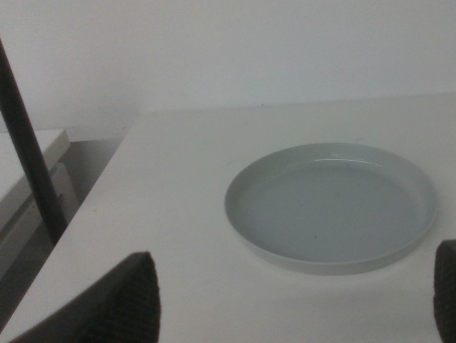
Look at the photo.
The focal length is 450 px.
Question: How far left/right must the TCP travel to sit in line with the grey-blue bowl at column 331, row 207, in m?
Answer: 0.037 metres to the right

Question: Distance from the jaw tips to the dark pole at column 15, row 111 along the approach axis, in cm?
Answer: about 29.2 centimetres

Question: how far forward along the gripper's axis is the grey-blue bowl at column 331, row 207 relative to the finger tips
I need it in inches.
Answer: about 10.4 inches

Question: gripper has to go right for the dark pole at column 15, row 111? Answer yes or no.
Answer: no

